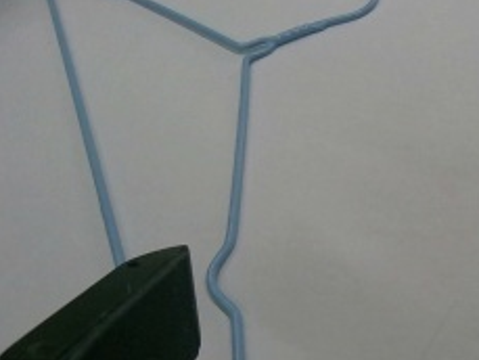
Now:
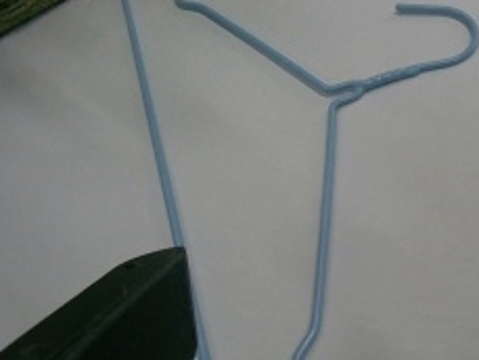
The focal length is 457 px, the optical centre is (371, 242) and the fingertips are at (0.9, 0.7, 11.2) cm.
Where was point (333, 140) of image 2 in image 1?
[247, 92]
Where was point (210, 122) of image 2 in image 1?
[131, 85]
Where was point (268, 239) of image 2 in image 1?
[186, 175]
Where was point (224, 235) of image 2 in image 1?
[145, 176]
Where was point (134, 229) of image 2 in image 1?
[58, 179]
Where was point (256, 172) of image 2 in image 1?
[175, 122]
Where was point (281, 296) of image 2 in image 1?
[198, 220]
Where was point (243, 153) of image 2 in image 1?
[163, 108]
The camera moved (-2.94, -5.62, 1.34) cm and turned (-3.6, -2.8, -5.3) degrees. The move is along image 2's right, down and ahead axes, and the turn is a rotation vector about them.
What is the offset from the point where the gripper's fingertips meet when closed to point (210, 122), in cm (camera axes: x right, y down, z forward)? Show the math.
In image 1: (131, 85)
Lens distortion: small
Without the rotation = (131, 85) rotated by (3.6, 2.8, 5.3) degrees = (170, 36)
Shift in y = 36 - 122 = -86 px
Pixels from centre = 36 - 242 = -206 px
Depth = (focal length * move down - pixels from centre * move ahead) / shift = (457 * (-5.62) - (-206) * 1.34) / (-86) = (-2568.34 - (-276.04)) / (-86) = -2292.3 / (-86) = 26.7 cm
Right of the camera = (x - centre x) * depth / focal length = (210 - 371) * 26.7 / 457 = -9.4 cm
Down from the camera = (y - centre y) * depth / focal length = (122 - 242) * 26.7 / 457 = -7.0 cm
From the fingertips = (right, down, depth) - fingertips = (-9.4, -7.0, 26.7) - (0.9, 0.7, 11.2) = (-10.3, -7.7, 15.5) cm
If I closed now, would that point be between the fingertips? no
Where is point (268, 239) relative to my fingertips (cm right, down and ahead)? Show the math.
In image 1: (186, 175)
Lens distortion: small
Without the rotation = (186, 175) rotated by (3.6, 2.8, 5.3) degrees = (218, 131)
Shift in y = 131 - 239 = -108 px
Pixels from centre = 131 - 242 = -111 px
Depth = (focal length * move down - pixels from centre * move ahead) / shift = (457 * (-5.62) - (-111) * 1.34) / (-108) = (-2568.34 - (-148.74)) / (-108) = -2419.6 / (-108) = 22.4 cm
Right of the camera = (x - centre x) * depth / focal length = (268 - 371) * 22.4 / 457 = -5.0 cm
Down from the camera = (y - centre y) * depth / focal length = (239 - 242) * 22.4 / 457 = -0.1 cm
From the fingertips = (right, down, depth) - fingertips = (-5.0, -0.1, 22.4) - (0.9, 0.7, 11.2) = (-5.9, -0.8, 11.2) cm
If I closed now, would that point be between the fingertips? no
